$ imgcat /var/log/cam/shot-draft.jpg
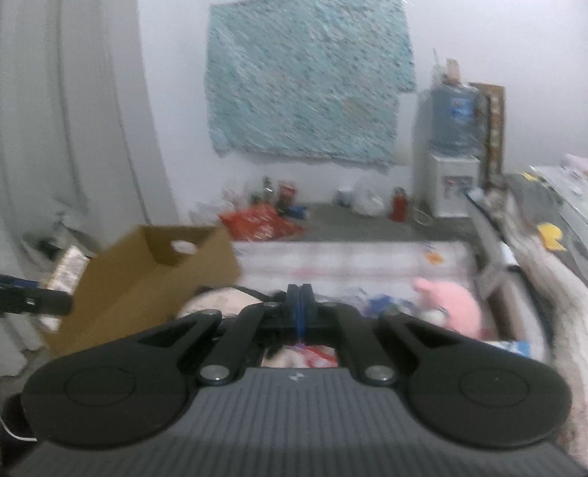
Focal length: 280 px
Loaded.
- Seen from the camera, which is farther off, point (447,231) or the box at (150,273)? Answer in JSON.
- {"result": "point (447,231)"}
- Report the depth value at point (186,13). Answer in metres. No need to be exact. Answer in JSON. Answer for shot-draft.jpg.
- {"result_m": 1.3}
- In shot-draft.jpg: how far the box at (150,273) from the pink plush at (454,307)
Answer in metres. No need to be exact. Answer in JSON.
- {"result_m": 0.7}
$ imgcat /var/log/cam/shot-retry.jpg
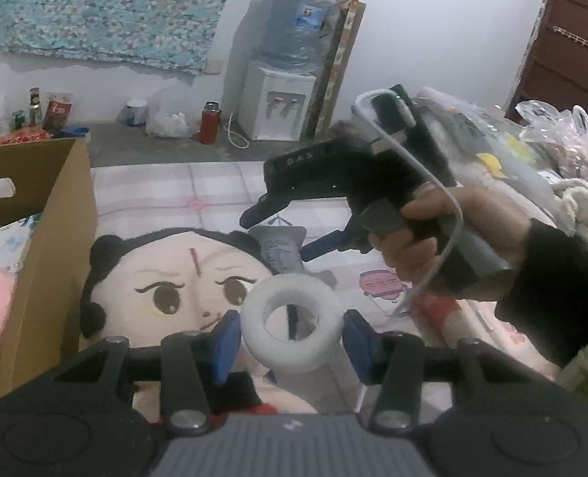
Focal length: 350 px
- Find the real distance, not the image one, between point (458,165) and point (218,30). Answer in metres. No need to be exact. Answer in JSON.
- {"result_m": 1.4}
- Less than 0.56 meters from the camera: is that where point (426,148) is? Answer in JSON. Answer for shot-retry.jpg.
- {"result": true}
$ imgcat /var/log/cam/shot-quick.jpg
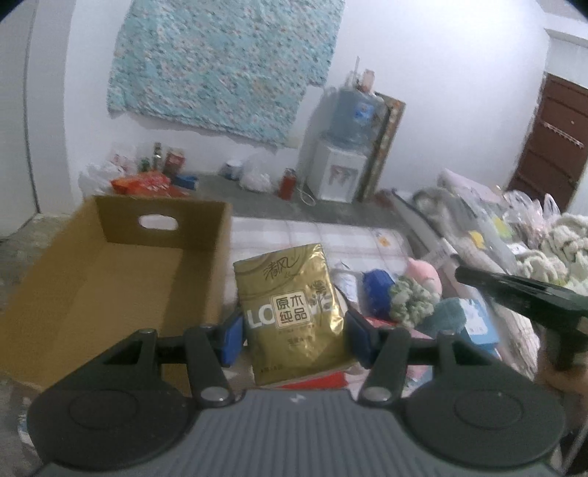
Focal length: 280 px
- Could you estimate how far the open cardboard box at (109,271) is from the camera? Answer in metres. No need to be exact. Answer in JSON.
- {"result_m": 0.4}
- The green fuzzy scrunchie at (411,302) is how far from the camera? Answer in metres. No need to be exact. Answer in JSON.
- {"result_m": 0.4}
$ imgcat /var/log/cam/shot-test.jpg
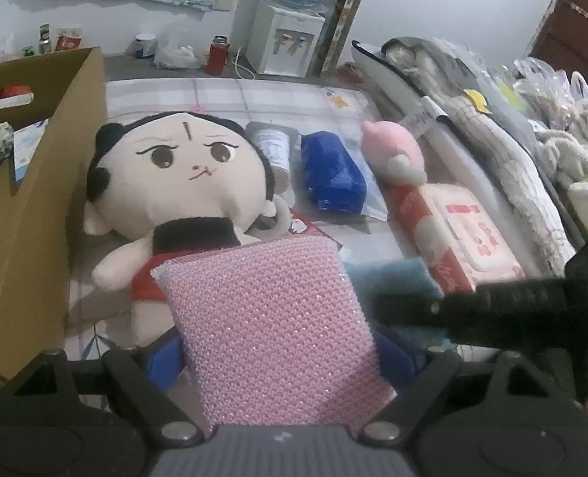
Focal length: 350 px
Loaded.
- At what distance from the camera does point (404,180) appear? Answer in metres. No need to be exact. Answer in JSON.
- {"result_m": 0.4}
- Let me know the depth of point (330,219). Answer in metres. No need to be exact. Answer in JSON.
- {"result_m": 0.4}
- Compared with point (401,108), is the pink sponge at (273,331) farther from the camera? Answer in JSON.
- {"result": false}
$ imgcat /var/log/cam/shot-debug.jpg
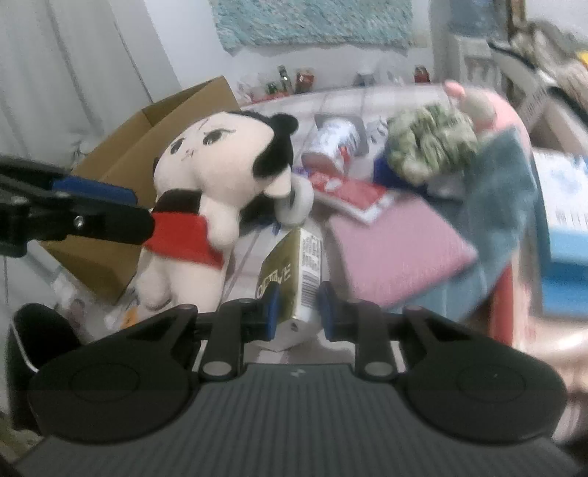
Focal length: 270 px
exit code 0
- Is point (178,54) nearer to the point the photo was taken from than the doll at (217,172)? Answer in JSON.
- {"result": false}
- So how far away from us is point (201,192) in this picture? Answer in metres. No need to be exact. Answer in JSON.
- {"result_m": 0.2}
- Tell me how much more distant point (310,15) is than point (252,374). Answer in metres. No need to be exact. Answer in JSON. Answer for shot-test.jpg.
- {"result_m": 1.3}
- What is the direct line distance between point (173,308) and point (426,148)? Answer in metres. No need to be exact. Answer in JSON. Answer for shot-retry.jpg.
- {"result_m": 0.2}
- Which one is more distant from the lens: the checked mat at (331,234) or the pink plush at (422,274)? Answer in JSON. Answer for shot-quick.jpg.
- {"result": "checked mat"}
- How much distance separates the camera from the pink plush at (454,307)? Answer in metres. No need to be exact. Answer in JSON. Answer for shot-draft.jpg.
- {"result_m": 0.3}
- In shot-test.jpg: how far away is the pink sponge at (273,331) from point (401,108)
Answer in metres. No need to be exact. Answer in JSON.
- {"result_m": 0.6}
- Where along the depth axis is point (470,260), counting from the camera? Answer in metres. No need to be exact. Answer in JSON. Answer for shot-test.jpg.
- {"result_m": 0.3}
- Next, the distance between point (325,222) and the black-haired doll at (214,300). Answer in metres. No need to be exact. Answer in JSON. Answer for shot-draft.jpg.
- {"result_m": 1.4}
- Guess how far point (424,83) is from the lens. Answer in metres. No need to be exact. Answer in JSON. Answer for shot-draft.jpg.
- {"result_m": 1.3}
